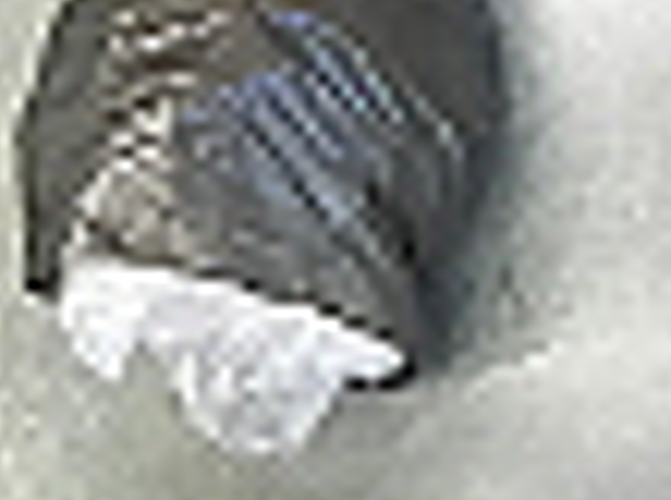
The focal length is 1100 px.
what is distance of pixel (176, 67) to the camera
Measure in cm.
60 cm, roughly.
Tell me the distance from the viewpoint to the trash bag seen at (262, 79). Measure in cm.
Approximately 60 cm.
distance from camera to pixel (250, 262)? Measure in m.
Estimated at 0.57 m.
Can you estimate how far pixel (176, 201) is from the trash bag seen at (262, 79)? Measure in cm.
8 cm or so.
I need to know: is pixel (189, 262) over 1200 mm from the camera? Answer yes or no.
no
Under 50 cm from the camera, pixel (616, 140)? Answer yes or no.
no
